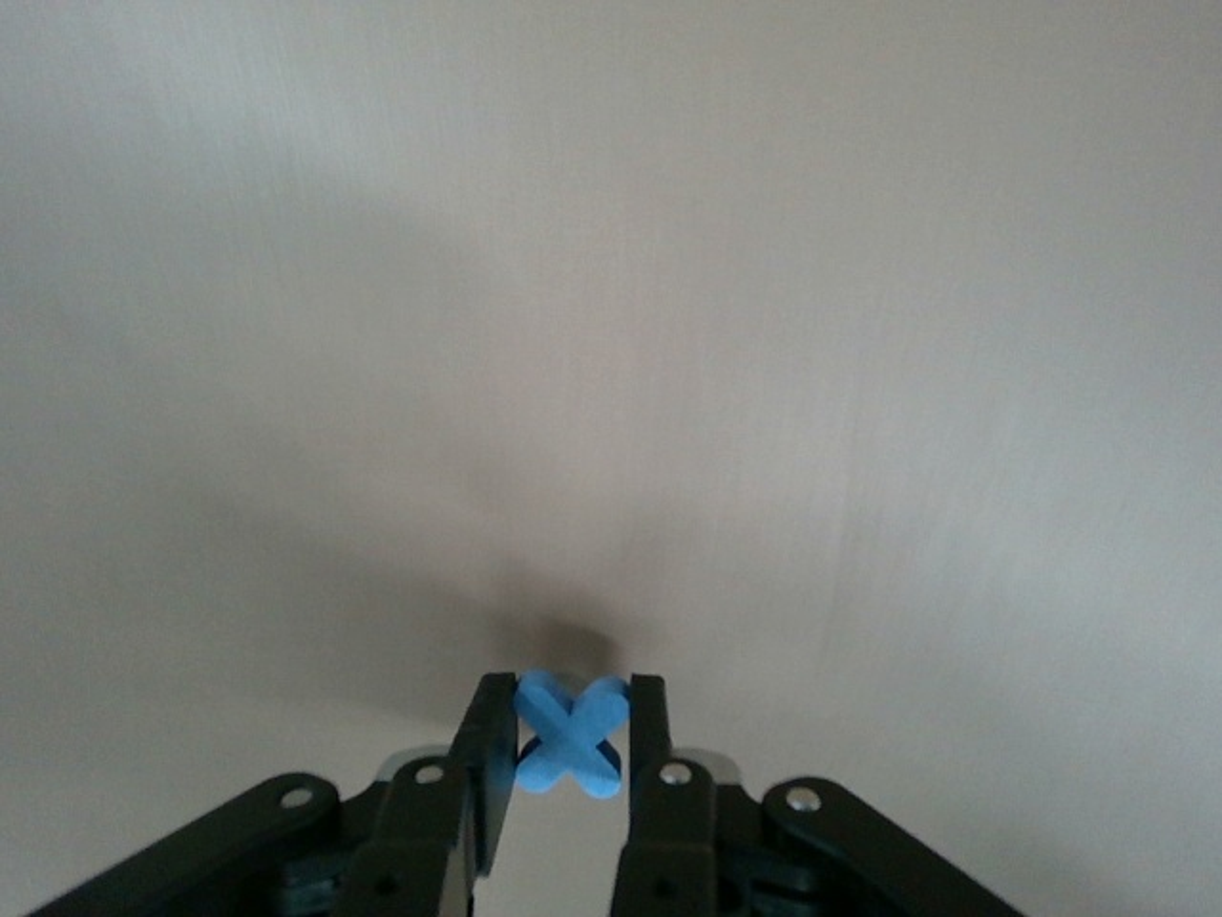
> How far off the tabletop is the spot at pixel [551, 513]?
0.0 cm
